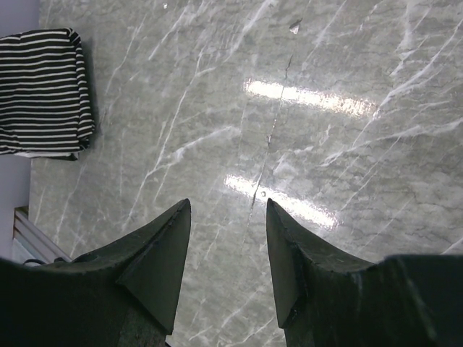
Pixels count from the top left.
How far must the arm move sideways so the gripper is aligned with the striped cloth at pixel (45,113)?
My estimate is 295 millimetres left.
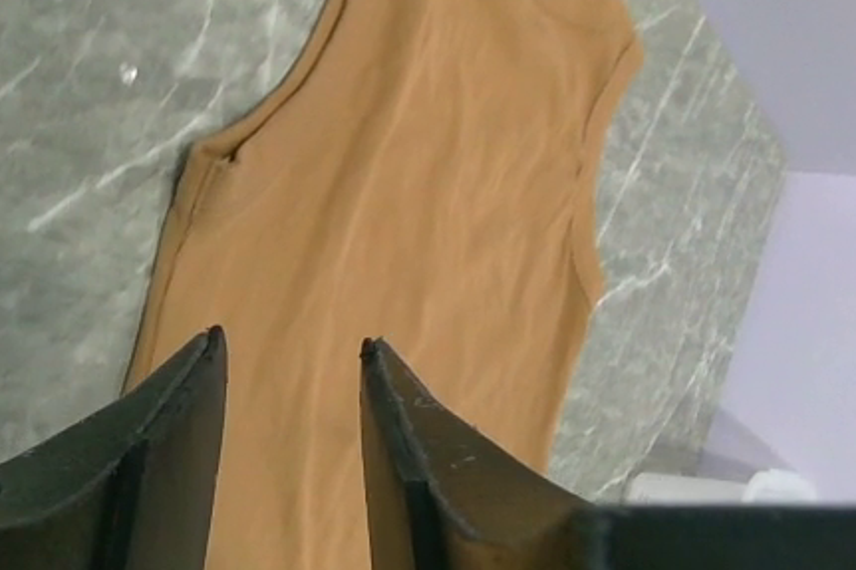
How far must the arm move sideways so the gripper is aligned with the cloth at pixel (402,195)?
My estimate is 44 millimetres right.
